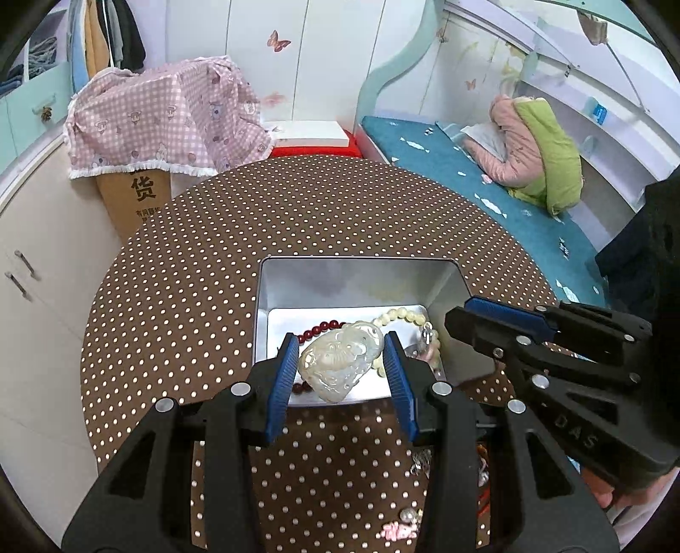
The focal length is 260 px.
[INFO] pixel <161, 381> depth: 15.9 centimeters
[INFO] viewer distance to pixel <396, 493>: 13.3 centimeters
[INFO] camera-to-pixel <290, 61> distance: 101.7 centimeters
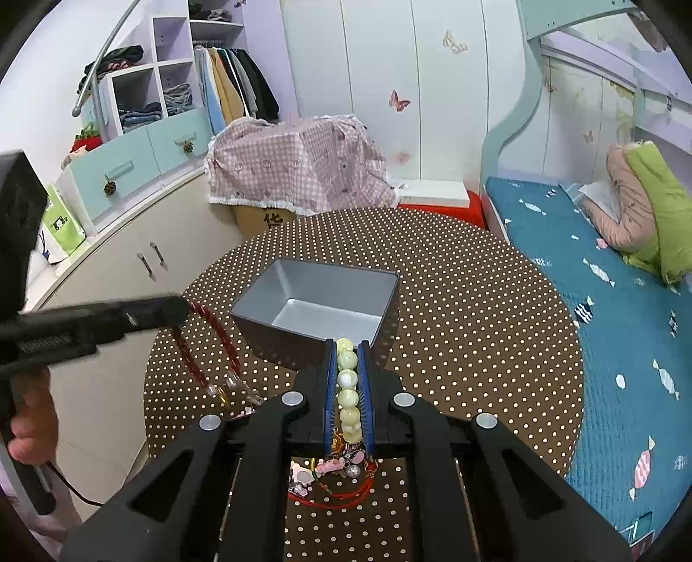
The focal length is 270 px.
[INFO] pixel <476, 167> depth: 135.3 centimeters
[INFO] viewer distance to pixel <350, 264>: 38.6 centimeters
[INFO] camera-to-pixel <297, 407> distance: 7.3 centimeters
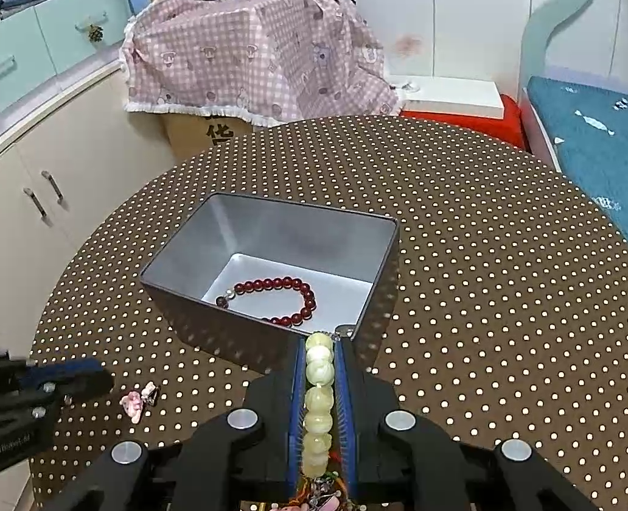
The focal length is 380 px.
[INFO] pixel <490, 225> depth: 30.2 centimeters
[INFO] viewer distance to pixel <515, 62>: 123.3 centimeters
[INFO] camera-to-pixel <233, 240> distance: 30.3 centimeters
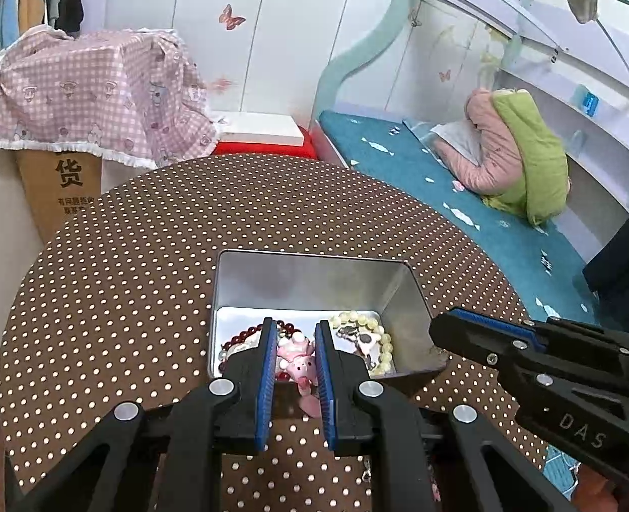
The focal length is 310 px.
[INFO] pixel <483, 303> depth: 32.2 centimeters
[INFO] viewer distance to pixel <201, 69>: 121.0 centimeters
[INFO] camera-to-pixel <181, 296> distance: 24.1 centimeters
